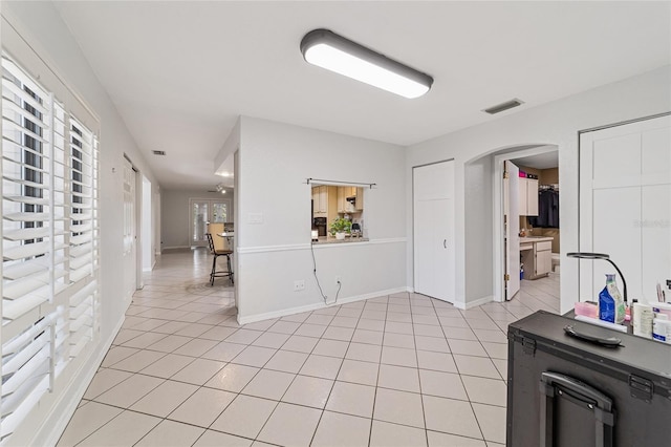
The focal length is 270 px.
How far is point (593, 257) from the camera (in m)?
1.447
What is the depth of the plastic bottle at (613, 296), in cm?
135.4
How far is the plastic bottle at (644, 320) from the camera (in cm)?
122.0
